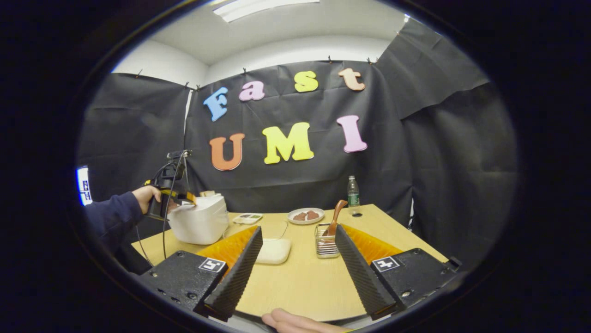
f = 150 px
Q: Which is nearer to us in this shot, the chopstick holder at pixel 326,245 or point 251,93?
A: The chopstick holder at pixel 326,245.
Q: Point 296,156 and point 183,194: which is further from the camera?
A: Point 296,156.
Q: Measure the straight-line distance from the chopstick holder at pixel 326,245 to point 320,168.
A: 65.6 centimeters.
